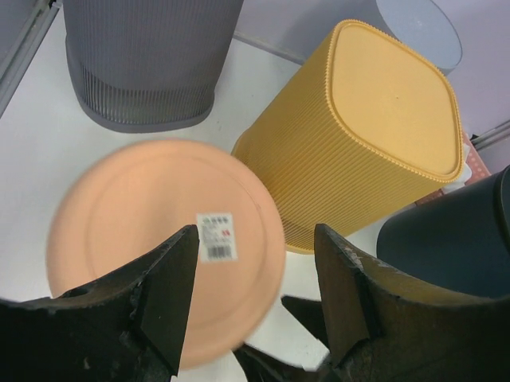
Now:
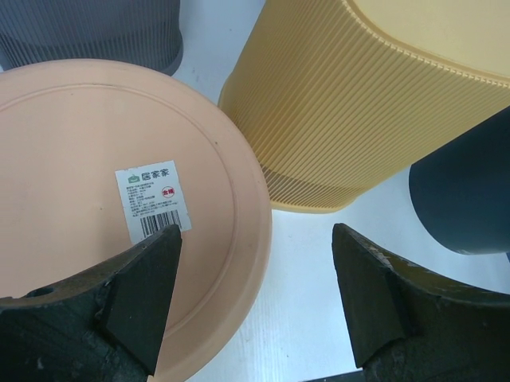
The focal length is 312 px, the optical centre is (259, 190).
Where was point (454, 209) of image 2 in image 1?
[411, 269]
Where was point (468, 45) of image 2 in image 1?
[410, 146]
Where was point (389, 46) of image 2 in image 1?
[356, 139]
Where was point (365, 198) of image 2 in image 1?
hidden
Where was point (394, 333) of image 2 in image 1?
on the gripper
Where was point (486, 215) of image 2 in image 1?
[434, 276]
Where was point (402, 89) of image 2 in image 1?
[364, 167]
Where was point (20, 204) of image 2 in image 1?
[116, 195]
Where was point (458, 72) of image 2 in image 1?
[399, 162]
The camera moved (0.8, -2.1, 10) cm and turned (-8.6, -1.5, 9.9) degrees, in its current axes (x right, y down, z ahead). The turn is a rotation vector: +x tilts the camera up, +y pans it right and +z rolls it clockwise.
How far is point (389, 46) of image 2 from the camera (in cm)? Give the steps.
In image 1: (356, 139)
Lens distortion: small
Corrected for the turn = (356, 139) rotated by (8.6, 1.5, -9.9) degrees = (354, 71)
Parallax in x = 354 - 389 = -35 px
Pixels from centre = 354 - 259 = 95 px
Depth = (focal length · move right - pixels from centre · move ahead) / parallax = (312 · 0.8 - 95 · 10) / (-35) = (249.6 - 950) / (-35) = -700.4 / (-35) = 20.0 cm
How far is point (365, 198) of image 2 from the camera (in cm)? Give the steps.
In image 1: hidden, so can't triangulate
Depth by eye ≈ 51.4 cm
